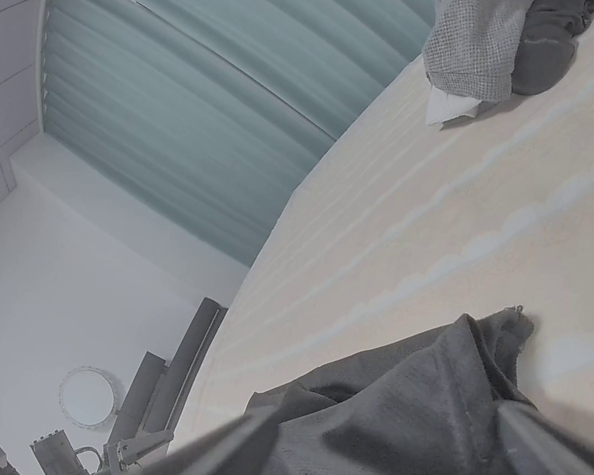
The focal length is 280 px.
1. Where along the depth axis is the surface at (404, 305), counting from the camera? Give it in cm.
17.0 centimeters
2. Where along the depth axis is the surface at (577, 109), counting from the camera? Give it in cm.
11.1 centimeters
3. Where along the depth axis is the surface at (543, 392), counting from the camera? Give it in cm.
6.4 centimeters
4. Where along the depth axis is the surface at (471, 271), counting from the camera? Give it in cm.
13.2 centimeters
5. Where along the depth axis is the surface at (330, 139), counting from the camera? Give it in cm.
160.7 centimeters
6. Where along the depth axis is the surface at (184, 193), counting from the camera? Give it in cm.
237.3 centimeters
